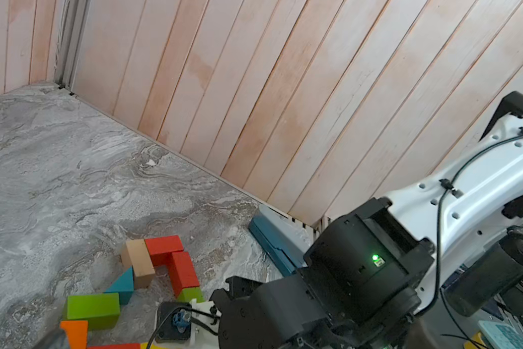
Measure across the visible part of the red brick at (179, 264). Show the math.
True size ≈ 5.3 cm
Endpoints: (175, 252), (186, 287)
Apparent size = √((186 - 175)² + (287 - 252)²) = 37 px
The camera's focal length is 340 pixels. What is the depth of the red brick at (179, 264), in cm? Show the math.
Distance from the camera = focal length × true size / apparent size = 340 × 5.3 / 37 = 48.7 cm
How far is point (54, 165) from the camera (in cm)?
58.9
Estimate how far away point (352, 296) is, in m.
0.291
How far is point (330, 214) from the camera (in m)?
0.866
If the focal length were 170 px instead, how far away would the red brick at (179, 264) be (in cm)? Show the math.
Distance from the camera = focal length × true size / apparent size = 170 × 5.3 / 37 = 24.4 cm
